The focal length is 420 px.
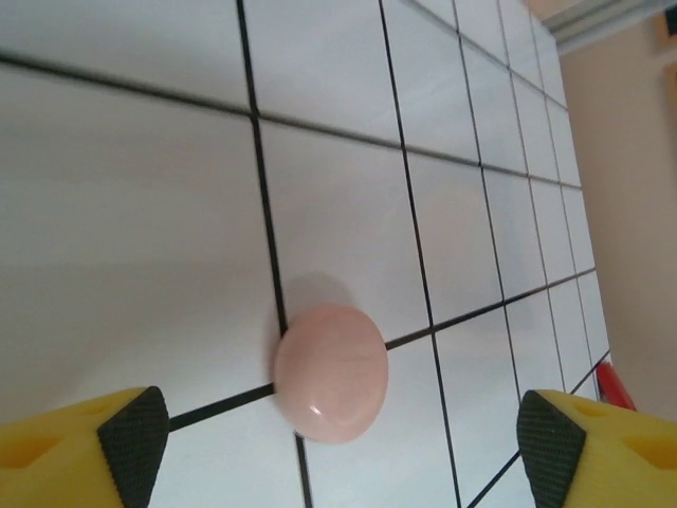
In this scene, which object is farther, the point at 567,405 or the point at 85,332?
the point at 85,332

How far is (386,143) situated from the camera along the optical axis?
0.219 m

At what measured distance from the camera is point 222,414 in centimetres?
13.1

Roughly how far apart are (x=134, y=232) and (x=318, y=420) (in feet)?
0.269

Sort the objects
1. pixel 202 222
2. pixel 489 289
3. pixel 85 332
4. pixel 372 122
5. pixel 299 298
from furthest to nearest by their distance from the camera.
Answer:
pixel 489 289 > pixel 372 122 > pixel 299 298 > pixel 202 222 > pixel 85 332

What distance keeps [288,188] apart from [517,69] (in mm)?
342

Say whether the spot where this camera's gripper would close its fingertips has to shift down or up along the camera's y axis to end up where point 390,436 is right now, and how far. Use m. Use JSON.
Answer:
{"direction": "down", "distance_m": 0.047}

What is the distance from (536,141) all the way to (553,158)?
0.051 m

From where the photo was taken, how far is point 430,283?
0.231 m

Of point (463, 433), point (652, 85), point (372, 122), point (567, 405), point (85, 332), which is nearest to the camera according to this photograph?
point (567, 405)

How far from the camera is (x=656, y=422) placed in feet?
0.252

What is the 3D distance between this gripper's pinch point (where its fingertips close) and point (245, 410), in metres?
0.056

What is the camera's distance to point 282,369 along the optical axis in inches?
5.52

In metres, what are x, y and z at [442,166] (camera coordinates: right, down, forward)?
(0.066, -0.056, 0.260)

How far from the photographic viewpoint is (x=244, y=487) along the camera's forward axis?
0.133 meters

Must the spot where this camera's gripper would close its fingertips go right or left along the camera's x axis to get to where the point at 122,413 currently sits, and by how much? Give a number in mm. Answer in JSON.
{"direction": "left", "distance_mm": 43}

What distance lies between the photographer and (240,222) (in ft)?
0.481

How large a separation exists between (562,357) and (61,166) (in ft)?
1.312

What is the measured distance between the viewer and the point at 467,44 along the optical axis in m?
0.318

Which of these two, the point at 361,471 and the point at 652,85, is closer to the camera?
the point at 361,471

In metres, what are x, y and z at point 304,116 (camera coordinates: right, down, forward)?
(-0.014, -0.059, 0.177)

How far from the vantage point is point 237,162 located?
14.9cm

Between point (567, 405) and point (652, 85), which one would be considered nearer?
point (567, 405)

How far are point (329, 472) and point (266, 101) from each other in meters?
0.146

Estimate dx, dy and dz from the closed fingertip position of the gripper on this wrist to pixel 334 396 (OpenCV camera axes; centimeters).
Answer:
(-0.2, 1.3, 4.7)

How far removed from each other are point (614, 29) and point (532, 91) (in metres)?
0.223

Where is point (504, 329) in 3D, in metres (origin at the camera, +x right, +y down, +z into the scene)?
(0.118, 0.051, 0.293)
